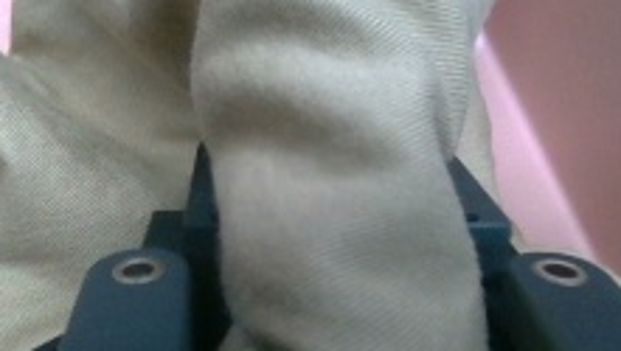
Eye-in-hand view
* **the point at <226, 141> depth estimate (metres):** 0.080
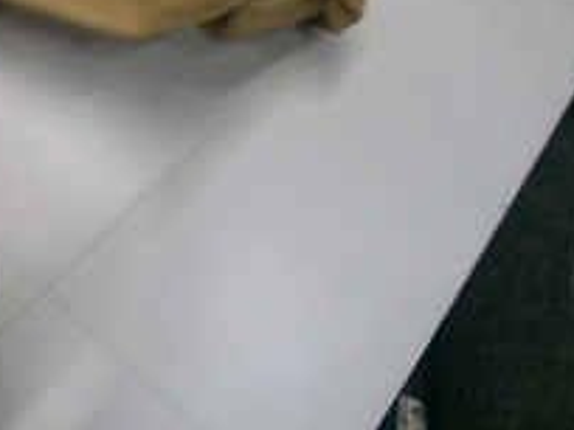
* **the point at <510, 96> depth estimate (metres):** 0.298
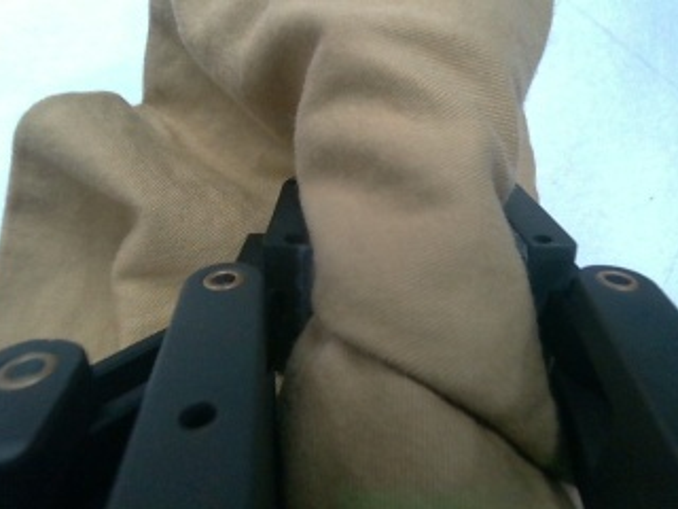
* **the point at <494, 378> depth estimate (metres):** 0.066
